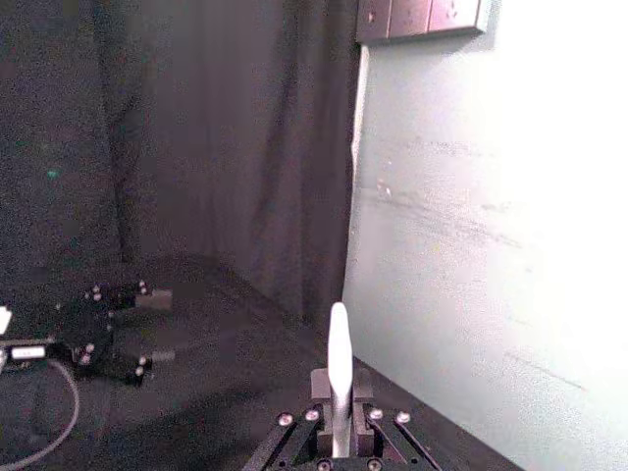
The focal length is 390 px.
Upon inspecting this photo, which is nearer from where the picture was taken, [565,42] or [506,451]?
[565,42]

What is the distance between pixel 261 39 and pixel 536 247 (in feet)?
2.099

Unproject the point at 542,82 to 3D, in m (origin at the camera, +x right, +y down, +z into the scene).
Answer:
(0.352, -0.236, 0.589)

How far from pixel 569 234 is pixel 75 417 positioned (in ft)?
2.225

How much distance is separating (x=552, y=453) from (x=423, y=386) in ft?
0.820

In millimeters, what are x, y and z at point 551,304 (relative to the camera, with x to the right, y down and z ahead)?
(384, 110, 617)

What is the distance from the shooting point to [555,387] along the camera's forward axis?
627 millimetres

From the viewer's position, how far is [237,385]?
1.514 ft

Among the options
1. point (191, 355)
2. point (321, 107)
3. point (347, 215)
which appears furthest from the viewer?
point (347, 215)

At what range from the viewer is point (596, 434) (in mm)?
594

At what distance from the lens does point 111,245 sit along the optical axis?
2.575 feet

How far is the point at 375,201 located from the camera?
0.868 m

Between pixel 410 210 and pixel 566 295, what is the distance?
0.315m

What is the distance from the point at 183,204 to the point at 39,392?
477 mm

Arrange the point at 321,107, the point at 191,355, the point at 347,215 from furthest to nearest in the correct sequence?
the point at 347,215
the point at 321,107
the point at 191,355

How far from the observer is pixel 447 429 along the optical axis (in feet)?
1.347

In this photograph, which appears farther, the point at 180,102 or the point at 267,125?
the point at 267,125

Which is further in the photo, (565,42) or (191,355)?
(565,42)

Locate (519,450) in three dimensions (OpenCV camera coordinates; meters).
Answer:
(0.370, 0.385, 0.686)

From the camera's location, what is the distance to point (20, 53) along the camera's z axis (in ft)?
1.991

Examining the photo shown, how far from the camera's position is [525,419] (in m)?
0.670

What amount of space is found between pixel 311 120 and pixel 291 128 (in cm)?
4.6

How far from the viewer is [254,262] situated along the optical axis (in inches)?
36.19
